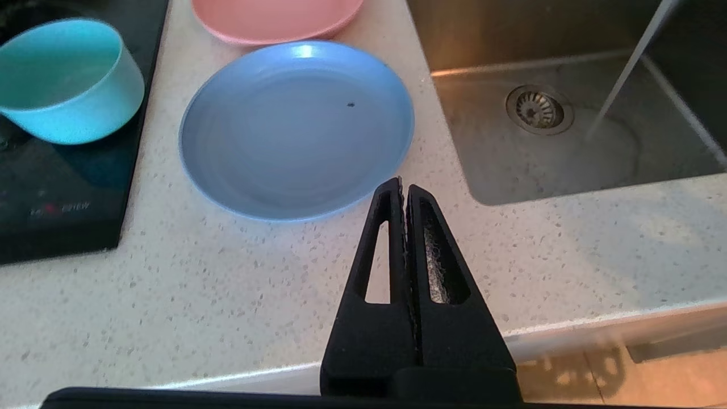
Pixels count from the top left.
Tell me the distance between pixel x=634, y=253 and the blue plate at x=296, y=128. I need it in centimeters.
approx. 30.0 cm
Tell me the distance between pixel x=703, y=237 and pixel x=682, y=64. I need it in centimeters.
approx. 51.7 cm
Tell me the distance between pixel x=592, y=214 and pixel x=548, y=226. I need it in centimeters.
approx. 4.0 cm
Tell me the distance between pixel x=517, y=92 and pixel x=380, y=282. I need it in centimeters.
approx. 55.3 cm
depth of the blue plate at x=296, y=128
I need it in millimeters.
approx. 343 mm
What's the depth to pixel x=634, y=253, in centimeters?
approx. 28.2 cm
